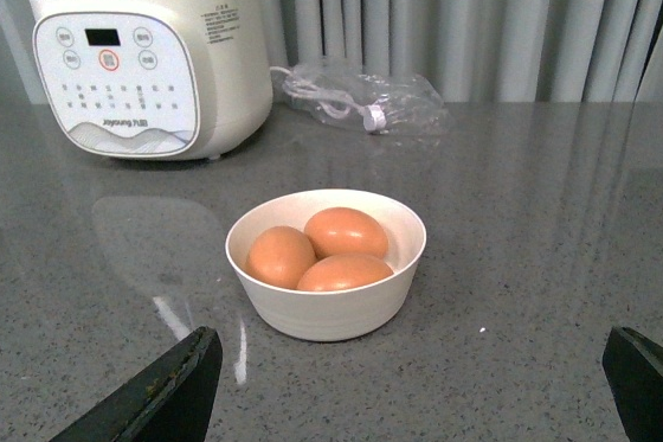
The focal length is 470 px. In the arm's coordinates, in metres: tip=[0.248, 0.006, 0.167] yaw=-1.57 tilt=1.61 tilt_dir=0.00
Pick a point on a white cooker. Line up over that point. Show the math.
White cooker: pixel (146, 51)
Going straight down, the gripper lands: below the image
Gap right in the image ~ -0.199 m
Gap up in the image ~ 0.357 m
Image right, in the arm's axes = (cos(yaw), sin(yaw)) = (cos(-1.57), sin(-1.57)) = (0.001, -1.000)
Image up, in the arm's axes = (-sin(yaw), cos(yaw)) = (1.000, 0.001)
Move = gap right * image right + gap up * image up = -0.199 * (0.001, -1.000) + 0.357 * (1.000, 0.001) = (0.357, 0.199) m
New position = tip + move = (0.248, 0.006) + (0.357, 0.199) = (0.605, 0.205) m
Length of the move = sqrt(0.357**2 + 0.199**2) = 0.409 m
Lined up before moving (within 0.02 m)? 0.409 >= 0.02, so no
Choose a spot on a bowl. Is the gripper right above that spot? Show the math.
Bowl: pixel (326, 262)
Going straight down, the gripper lands: below the image
Gap right in the image ~ -0.032 m
Gap up in the image ~ 0.145 m
Image right, in the arm's axes = (cos(yaw), sin(yaw)) = (cos(-1.57), sin(-1.57)) = (0.001, -1.000)
Image up, in the arm's axes = (-sin(yaw), cos(yaw)) = (1.000, 0.001)
Move = gap right * image right + gap up * image up = -0.032 * (0.001, -1.000) + 0.145 * (1.000, 0.001) = (0.145, 0.032) m
New position = tip + move = (0.248, 0.006) + (0.145, 0.032) = (0.393, 0.038) m
Length of the move = sqrt(0.145**2 + 0.032**2) = 0.148 m
Lined up (within 0.02 m)? 0.148 >= 0.02, so no
